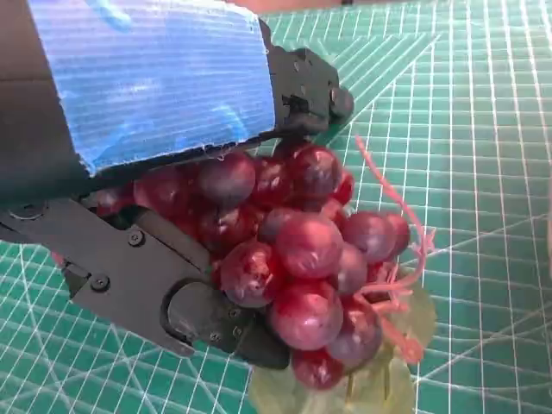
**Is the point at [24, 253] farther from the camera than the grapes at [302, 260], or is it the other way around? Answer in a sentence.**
Between the point at [24, 253] and the grapes at [302, 260], the more distant from the lens is the point at [24, 253].

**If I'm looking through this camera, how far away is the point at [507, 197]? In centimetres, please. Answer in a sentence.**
The point at [507, 197] has a depth from the camera of 14.2 cm.

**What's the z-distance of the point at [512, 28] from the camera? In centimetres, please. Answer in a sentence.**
Looking through the camera, the point at [512, 28] is about 20.5 cm away.

